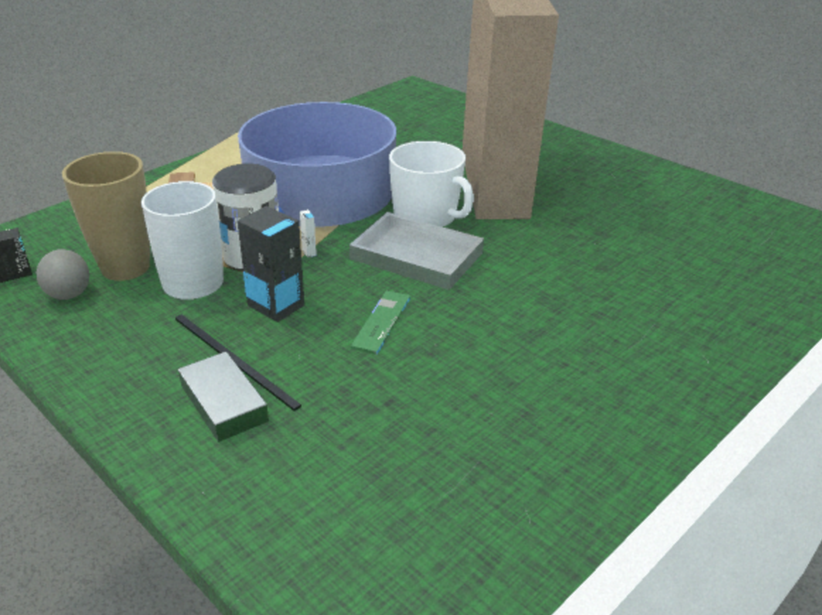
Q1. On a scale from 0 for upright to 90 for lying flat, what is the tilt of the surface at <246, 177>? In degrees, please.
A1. 90

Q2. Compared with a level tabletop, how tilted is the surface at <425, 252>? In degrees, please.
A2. 0

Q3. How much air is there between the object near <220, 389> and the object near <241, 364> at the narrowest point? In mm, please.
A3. 7

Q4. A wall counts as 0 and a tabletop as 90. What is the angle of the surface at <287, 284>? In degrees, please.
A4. 0

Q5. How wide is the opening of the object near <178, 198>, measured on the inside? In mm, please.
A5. 75

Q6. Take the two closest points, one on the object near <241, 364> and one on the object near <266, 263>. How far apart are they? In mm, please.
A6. 65

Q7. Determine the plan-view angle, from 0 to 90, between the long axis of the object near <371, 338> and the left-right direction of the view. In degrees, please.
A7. 72

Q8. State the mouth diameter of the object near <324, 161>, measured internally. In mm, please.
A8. 206

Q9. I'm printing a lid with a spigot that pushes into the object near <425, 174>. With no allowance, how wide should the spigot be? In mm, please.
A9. 90

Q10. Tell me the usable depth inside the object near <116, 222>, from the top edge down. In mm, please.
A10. 129

